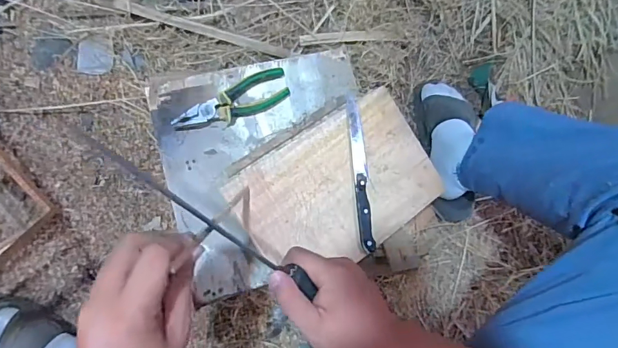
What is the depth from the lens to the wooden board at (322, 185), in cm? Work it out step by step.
Opposite edges: (251, 242), (420, 143)
Real size parallel to the image plane ≈ 27.9 cm
Size in pixels = √((420 - 251)² + (242 - 143)²) = 196 px
Focal length ≈ 420 px
Depth = focal length · real size / size in pixels = 420 · 27.9 / 196 = 59.8 cm
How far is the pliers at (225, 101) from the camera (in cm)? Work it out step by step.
Opposite edges: (171, 124), (284, 78)
Real size parallel to the image plane ≈ 17.5 cm
Size in pixels = √((284 - 171)² + (124 - 78)²) = 122 px
Depth = focal length · real size / size in pixels = 420 · 17.5 / 122 = 60.2 cm
